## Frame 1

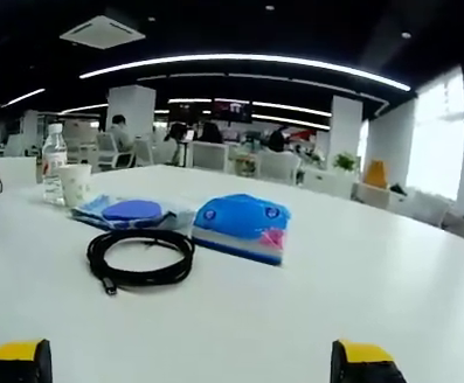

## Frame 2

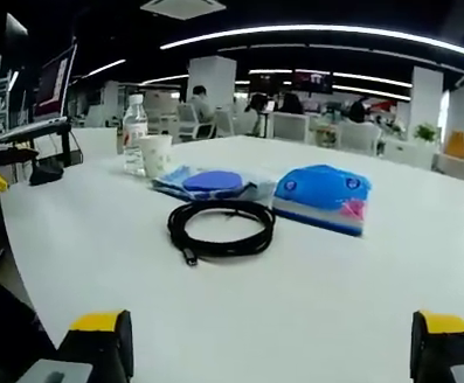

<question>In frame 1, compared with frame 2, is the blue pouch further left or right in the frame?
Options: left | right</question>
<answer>left</answer>
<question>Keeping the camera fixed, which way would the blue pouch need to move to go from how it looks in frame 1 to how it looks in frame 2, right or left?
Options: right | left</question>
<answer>right</answer>
